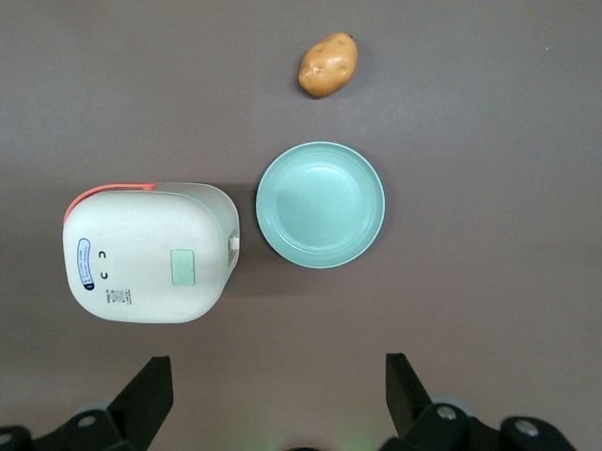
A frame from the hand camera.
**Question:** Which of these two is further from the camera: the spot at (306, 162), the spot at (70, 422)?
**Answer:** The spot at (306, 162)

**Question:** Could you work out the distance between the spot at (511, 74) and the spot at (567, 138), in centimeters?
**Answer:** 13.6 cm

**Question:** Can you measure the pale green button seen at (181, 268) to the spot at (557, 214), in centimeters?
**Answer:** 58.1 cm

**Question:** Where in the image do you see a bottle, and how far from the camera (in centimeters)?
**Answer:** Bottle not visible

